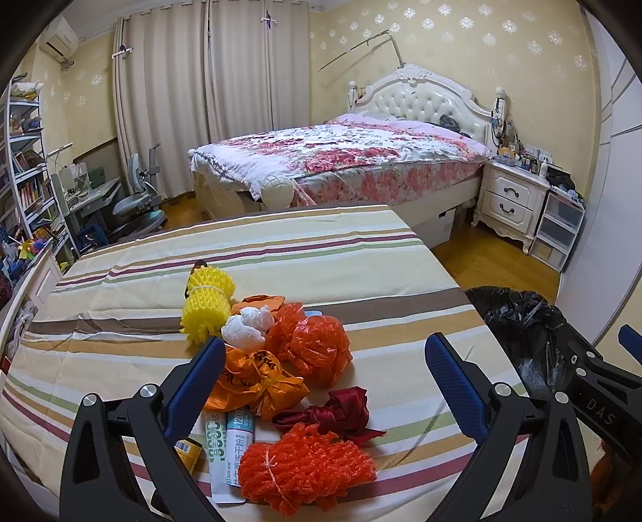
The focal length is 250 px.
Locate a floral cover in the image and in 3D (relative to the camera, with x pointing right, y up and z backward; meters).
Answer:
(341, 160), at (0.060, 0.381, -0.797)

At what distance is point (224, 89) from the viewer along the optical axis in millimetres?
2047

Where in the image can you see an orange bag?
(257,380)

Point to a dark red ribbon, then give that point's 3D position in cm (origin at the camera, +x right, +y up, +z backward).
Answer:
[341, 413], at (1.1, -9.4, -14.2)

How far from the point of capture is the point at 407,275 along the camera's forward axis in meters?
0.282

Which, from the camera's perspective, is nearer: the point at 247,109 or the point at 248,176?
the point at 248,176

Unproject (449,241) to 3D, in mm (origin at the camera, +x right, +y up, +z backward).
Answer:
(843, 193, -1506)

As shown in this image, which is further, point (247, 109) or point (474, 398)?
point (247, 109)

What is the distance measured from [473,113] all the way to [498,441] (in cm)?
234.4

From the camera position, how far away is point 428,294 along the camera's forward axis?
0.255 metres

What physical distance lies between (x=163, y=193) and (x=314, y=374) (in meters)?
2.954

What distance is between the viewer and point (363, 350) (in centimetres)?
20.6

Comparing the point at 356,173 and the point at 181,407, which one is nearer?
the point at 181,407

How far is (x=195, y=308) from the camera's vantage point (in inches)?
7.77

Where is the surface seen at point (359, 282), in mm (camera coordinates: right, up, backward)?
(40, -14, -278)

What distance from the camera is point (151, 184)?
1.782 meters

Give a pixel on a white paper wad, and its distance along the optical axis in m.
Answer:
[246, 327], 0.188 m

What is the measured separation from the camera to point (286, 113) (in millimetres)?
2665

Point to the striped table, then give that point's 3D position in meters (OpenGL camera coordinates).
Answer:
(280,257), at (-0.059, 0.017, -0.328)

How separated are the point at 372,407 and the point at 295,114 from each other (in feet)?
11.076

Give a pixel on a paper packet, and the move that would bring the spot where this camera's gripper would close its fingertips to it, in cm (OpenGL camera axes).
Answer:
[230,441], offset (-6.5, -8.5, -0.2)

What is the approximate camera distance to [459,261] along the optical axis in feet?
4.372

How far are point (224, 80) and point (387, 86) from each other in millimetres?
1799
